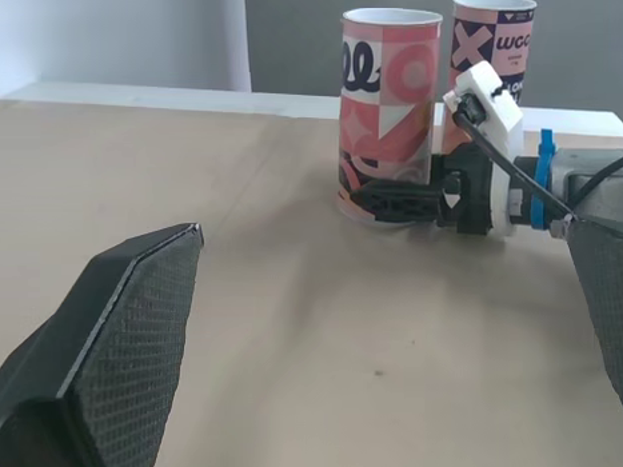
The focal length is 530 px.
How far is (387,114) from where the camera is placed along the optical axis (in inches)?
14.03

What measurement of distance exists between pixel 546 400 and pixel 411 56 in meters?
0.22

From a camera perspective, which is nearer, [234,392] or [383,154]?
[234,392]

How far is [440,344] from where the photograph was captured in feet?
0.96

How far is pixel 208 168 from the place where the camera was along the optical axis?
515mm

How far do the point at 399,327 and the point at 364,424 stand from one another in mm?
73

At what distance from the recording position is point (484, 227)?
354mm

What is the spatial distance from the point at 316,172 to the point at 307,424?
11.55 inches

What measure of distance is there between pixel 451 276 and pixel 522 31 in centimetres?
22.0

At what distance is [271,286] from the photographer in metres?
0.35

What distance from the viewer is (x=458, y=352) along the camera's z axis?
0.29 meters

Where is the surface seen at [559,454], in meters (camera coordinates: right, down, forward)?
(0.111, 0.099, 0.230)

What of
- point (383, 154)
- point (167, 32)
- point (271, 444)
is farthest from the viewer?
point (167, 32)

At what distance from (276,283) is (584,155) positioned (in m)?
0.21

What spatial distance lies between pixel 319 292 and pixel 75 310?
0.912 feet

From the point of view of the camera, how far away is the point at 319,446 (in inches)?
9.51

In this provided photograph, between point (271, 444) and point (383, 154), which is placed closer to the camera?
point (271, 444)

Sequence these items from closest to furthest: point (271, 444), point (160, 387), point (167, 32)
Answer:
point (160, 387)
point (271, 444)
point (167, 32)

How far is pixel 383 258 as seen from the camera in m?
0.38

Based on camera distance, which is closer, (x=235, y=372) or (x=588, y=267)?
(x=588, y=267)

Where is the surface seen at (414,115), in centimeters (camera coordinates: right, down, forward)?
(7.1, -8.2, 35.9)

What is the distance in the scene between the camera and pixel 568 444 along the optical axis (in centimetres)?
23.4

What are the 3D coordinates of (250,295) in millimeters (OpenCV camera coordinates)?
(-39, 40, 340)
